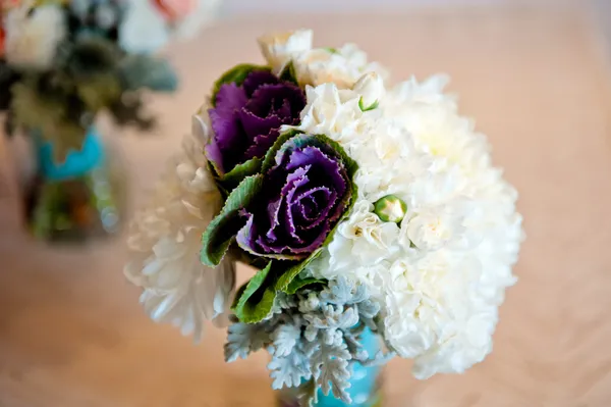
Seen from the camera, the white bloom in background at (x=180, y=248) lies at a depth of 24.5 in.
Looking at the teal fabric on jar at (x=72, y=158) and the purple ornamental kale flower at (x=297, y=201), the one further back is the teal fabric on jar.
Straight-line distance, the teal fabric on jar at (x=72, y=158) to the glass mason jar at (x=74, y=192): 1.2 in.
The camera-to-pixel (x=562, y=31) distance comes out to 47.5 in.
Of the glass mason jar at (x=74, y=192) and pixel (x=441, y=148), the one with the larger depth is the glass mason jar at (x=74, y=192).
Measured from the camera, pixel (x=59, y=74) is 32.0 in away.
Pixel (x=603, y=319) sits 30.5 in from the camera.
